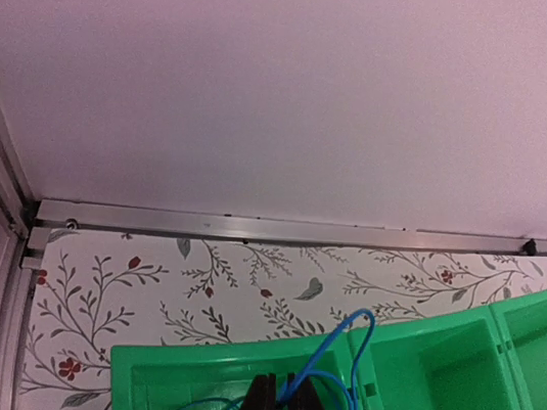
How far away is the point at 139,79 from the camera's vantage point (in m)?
0.194

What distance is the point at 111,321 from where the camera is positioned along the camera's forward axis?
0.715 ft

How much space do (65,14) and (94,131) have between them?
9.0cm

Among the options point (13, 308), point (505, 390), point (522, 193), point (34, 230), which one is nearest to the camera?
point (505, 390)

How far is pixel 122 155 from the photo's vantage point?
0.801ft

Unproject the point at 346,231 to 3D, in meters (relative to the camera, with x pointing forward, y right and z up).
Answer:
(0.338, 0.072, -0.026)

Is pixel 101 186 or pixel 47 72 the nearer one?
pixel 47 72

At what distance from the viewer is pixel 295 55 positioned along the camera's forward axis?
19.1 cm

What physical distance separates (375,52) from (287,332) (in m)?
0.202

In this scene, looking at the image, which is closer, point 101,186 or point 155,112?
point 155,112

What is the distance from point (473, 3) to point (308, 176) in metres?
0.180

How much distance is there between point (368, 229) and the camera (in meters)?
0.350

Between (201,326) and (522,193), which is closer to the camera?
(201,326)

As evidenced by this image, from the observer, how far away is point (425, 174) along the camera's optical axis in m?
0.289

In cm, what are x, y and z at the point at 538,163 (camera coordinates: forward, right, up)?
(28.2, 26.9, 4.4)

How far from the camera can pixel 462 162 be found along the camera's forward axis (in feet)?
0.911

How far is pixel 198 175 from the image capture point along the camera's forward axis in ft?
0.887

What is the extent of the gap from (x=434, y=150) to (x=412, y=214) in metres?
0.095

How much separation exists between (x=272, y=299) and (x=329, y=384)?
0.335 feet

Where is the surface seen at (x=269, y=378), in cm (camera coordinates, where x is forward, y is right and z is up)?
(8.6, -0.1, -4.7)

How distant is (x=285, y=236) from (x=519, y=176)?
25.3 centimetres

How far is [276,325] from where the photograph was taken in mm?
249

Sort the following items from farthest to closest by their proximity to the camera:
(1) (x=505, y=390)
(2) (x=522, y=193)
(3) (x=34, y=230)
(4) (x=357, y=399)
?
(2) (x=522, y=193) > (3) (x=34, y=230) > (1) (x=505, y=390) > (4) (x=357, y=399)
